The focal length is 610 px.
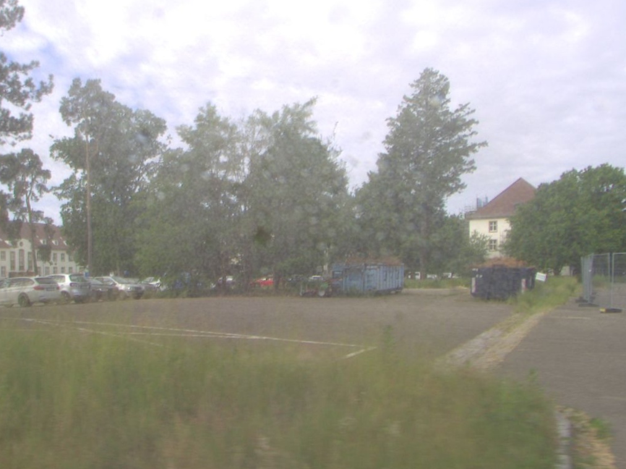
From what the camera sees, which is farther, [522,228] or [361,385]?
[522,228]

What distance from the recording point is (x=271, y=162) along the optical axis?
31942 millimetres

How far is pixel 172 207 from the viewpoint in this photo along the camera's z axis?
34.8m

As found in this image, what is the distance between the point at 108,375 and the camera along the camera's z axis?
17.3 ft

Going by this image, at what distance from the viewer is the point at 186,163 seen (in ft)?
107

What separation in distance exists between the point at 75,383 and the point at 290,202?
1013 inches

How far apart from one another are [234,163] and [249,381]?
28.5 meters

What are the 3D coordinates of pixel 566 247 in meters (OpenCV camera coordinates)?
(27.04, 1.57, 71.94)

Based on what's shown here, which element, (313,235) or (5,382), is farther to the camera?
(313,235)

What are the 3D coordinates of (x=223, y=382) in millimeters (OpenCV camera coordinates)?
(-778, 1239, 5158)

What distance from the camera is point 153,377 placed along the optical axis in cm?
510

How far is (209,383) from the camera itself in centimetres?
527

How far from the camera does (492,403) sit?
623 cm

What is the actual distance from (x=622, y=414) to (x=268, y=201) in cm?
2745

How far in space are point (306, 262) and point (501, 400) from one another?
83.8 feet

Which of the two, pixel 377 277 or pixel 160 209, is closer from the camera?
pixel 377 277

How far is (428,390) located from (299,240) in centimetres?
2853

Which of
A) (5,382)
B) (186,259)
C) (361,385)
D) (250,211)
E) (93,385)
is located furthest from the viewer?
(250,211)

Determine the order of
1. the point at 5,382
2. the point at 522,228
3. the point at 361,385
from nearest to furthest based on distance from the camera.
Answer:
the point at 5,382 → the point at 361,385 → the point at 522,228

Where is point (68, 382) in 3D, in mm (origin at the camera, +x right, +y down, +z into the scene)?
(-1861, 1084, 4352)

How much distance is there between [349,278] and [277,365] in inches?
1095

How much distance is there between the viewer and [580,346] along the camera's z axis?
1300cm

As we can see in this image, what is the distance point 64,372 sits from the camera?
193 inches
